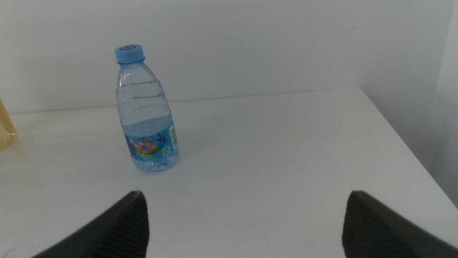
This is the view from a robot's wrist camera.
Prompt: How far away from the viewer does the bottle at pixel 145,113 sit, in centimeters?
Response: 41.0 cm

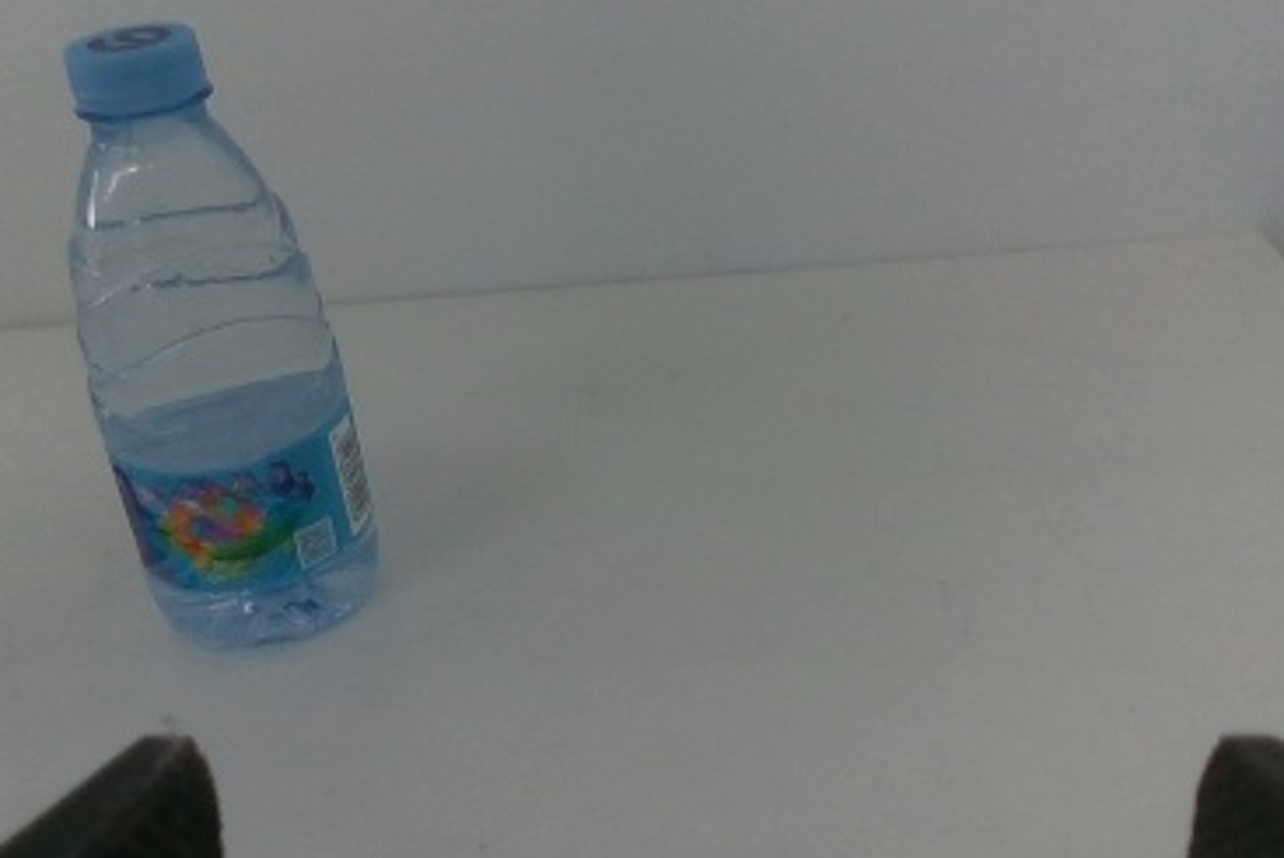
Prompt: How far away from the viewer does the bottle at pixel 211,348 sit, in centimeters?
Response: 41.0 cm

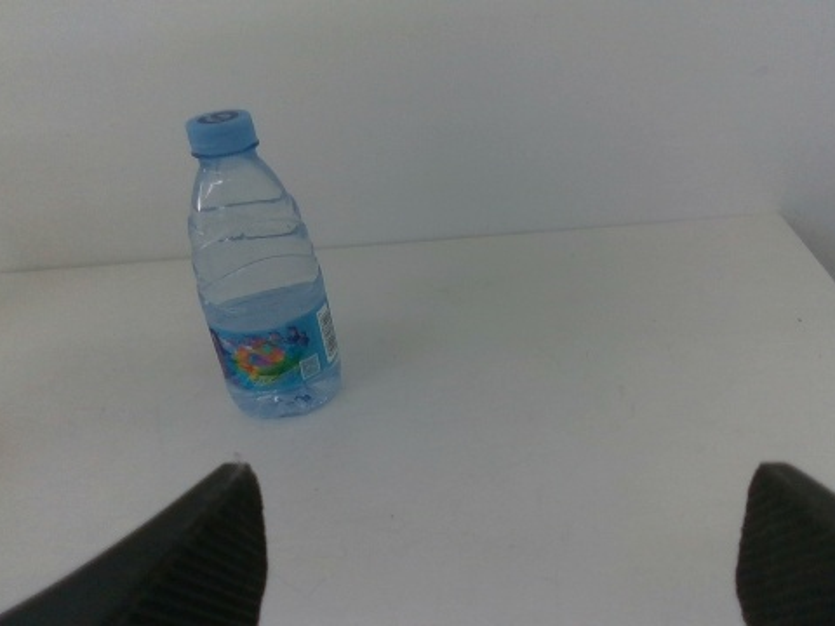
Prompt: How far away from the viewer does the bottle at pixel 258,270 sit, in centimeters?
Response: 41.0 cm

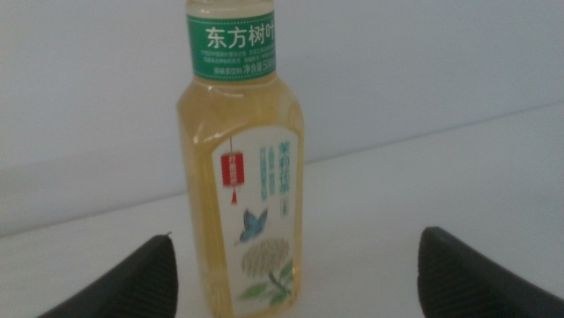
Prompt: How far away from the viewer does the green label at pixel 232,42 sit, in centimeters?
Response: 17.7 cm

